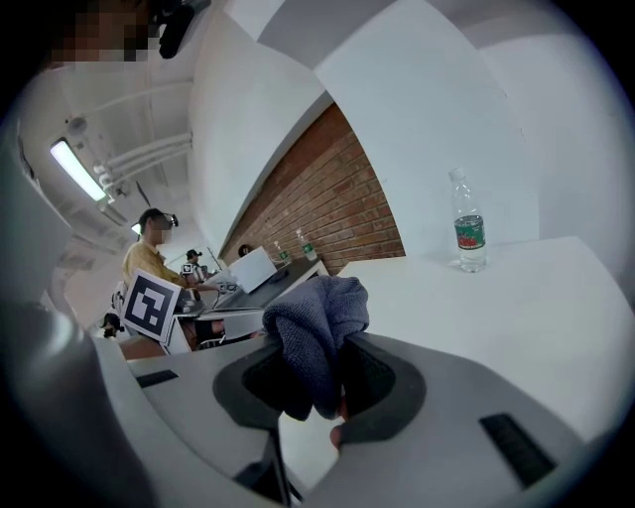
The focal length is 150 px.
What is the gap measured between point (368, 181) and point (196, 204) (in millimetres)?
3267

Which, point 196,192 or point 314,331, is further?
point 196,192

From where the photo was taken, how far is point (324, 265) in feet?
3.51

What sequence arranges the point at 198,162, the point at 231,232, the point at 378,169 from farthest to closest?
the point at 231,232 → the point at 198,162 → the point at 378,169

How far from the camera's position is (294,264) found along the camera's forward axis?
1153mm

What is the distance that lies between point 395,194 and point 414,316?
328 millimetres

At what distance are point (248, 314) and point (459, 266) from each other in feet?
1.48

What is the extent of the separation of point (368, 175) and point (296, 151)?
0.43 m

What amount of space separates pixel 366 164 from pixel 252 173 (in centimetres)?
71.2

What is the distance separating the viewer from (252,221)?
4.763ft

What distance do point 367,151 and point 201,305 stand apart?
0.53m

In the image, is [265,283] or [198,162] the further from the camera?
[198,162]

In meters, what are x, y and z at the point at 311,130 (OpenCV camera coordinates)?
(-0.051, -0.595, 0.599)

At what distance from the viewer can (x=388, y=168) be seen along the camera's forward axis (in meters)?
0.37

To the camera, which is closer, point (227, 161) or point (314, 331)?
point (314, 331)

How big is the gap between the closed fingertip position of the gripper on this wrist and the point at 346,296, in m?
0.03

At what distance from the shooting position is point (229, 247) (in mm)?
2529

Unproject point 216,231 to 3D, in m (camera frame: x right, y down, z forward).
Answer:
(-1.732, -0.364, 2.154)

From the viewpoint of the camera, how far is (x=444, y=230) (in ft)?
1.12

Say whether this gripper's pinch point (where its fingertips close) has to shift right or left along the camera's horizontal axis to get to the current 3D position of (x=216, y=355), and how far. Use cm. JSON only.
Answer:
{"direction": "left", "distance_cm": 4.3}

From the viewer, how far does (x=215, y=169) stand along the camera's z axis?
1.15 m

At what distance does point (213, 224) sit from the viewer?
208.8 cm

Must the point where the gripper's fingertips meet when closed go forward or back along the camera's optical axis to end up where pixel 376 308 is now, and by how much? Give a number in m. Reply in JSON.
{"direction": "forward", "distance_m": 0.229}

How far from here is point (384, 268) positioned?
472 millimetres

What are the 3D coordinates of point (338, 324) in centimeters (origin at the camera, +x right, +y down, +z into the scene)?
(1.2, 4.9, 9.7)

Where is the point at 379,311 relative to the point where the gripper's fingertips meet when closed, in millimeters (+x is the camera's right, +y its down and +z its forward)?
(141, 80, 215)

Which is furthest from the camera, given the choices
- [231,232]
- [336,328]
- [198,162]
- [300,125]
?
[231,232]
